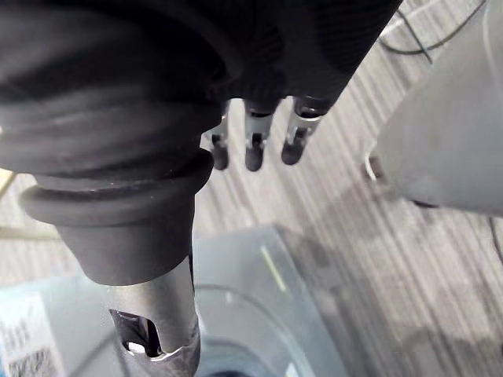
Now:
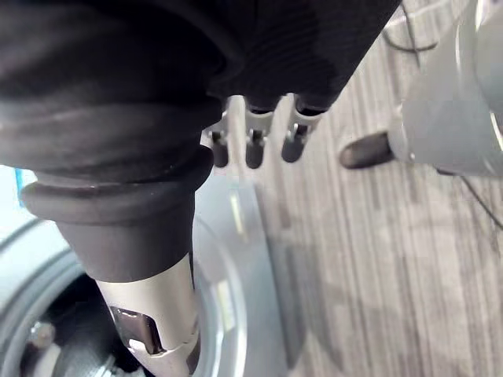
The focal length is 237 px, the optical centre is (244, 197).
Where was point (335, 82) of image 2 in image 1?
on the gripper
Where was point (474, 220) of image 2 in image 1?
out of view
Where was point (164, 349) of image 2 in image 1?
on the gripper
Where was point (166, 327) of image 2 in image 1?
on the gripper
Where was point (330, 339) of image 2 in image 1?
out of view
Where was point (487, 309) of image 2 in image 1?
out of view
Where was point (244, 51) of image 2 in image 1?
on the gripper
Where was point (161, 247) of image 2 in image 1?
on the gripper
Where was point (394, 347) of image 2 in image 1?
out of view
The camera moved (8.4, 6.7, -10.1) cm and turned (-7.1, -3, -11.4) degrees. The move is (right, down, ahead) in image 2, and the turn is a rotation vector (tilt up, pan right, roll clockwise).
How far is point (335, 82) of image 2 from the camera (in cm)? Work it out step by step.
Same point in image 1: it moves with the camera, so can't triangulate
Depth by eye: about 9.8 cm
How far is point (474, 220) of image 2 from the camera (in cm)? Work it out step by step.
Same point in image 1: out of view, so can't triangulate
Depth by eye: about 49.5 cm
